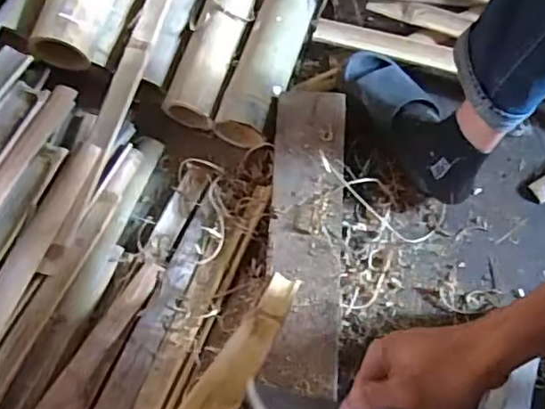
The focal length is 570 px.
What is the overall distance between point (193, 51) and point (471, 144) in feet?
1.515

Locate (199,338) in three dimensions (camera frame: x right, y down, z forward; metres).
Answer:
(-0.100, 0.186, 0.832)

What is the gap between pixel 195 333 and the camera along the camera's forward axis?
84.0 centimetres

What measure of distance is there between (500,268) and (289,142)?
37.8cm

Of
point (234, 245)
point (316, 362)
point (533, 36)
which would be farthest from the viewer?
point (234, 245)

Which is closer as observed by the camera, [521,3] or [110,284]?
[521,3]

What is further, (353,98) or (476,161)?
(353,98)

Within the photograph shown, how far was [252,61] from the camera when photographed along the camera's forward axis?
0.942 m

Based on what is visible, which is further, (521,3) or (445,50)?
(445,50)

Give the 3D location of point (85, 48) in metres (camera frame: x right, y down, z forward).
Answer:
(-0.277, -0.235, 0.875)

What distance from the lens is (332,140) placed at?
866 millimetres

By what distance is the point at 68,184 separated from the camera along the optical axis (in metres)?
0.856

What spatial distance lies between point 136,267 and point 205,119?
260mm

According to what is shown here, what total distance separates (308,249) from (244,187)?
161 mm

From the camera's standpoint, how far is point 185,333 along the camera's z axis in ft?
2.760

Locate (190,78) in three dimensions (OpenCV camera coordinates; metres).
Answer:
(-0.128, -0.202, 0.918)

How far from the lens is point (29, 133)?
2.720 ft

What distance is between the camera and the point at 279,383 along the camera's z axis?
2.550 ft

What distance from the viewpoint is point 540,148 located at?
0.935 metres

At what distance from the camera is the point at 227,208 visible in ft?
2.995

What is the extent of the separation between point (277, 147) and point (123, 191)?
0.239 meters

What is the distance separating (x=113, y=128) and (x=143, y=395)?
0.394 meters

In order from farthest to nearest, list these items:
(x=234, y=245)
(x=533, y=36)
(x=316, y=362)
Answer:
(x=234, y=245)
(x=316, y=362)
(x=533, y=36)
